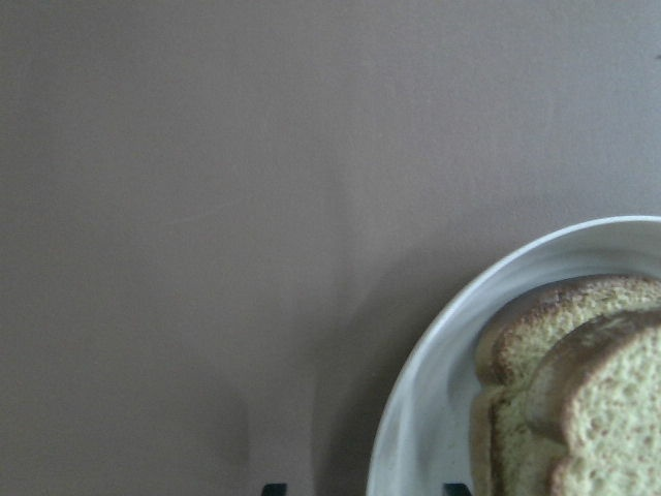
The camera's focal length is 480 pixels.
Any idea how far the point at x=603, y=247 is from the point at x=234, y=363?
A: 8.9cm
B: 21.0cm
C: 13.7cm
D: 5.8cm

C

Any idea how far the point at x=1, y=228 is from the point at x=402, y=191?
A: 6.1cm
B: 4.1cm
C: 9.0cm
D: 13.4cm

D

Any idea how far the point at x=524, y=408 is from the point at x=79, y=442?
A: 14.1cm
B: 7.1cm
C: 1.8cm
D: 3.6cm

A

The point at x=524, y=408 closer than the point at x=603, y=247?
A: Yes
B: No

A

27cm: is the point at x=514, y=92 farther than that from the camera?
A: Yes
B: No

B

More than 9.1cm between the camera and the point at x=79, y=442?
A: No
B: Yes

B

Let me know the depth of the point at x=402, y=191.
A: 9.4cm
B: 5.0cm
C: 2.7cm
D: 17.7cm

D

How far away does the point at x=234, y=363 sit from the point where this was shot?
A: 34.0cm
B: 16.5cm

B

